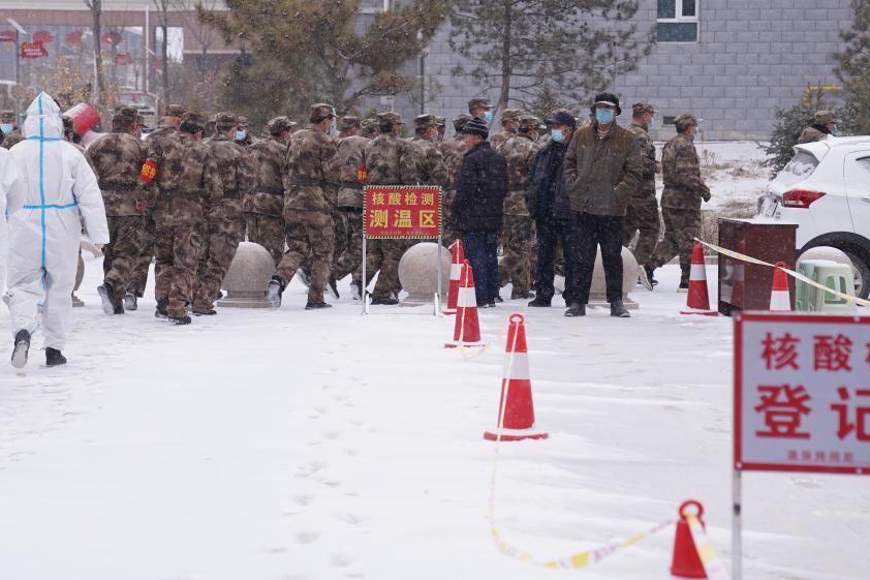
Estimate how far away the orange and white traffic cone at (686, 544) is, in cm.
518.4
